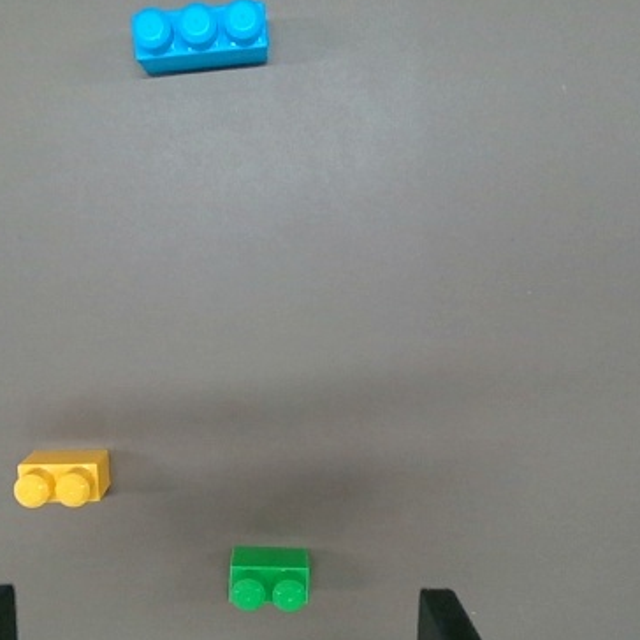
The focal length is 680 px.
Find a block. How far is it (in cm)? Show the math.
Pixel: (201, 37)
Opposite edges: (134, 43), (266, 29)
Apparent span = √((266 - 134)² + (43 - 29)²) = 133 px
True span ≈ 9.1 cm
Depth = focal length · true span / apparent span = 680 · 9.1 / 133 = 46.5 cm
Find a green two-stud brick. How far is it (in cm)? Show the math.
Pixel: (271, 575)
Opposite edges: (229, 579), (308, 579)
Apparent span = 308 - 229 = 79 px
True span ≈ 6.2 cm
Depth = focal length · true span / apparent span = 680 · 6.2 / 79 = 53.4 cm
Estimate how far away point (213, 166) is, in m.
0.53
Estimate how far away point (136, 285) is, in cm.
54.2
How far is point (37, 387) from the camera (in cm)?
55.4
